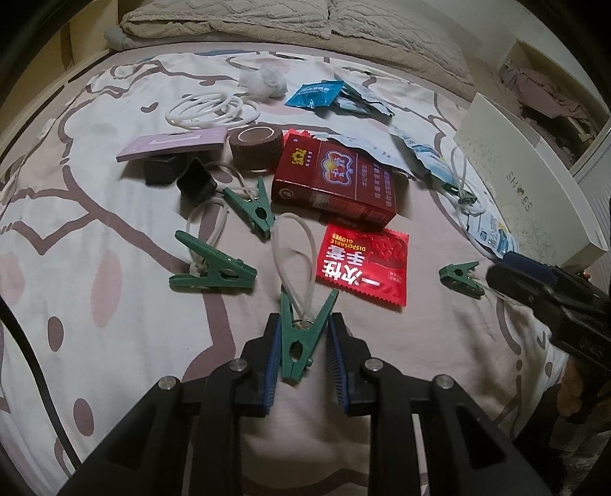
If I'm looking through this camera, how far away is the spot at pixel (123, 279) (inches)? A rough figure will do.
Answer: ~4 inches
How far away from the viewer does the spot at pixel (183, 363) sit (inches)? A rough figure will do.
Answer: ~4 inches
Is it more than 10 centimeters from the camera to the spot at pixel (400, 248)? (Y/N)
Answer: Y
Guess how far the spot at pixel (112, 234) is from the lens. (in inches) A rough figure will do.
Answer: ~5 inches
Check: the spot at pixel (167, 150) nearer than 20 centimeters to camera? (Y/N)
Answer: Y
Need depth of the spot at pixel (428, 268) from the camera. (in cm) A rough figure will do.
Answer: ~17 centimeters
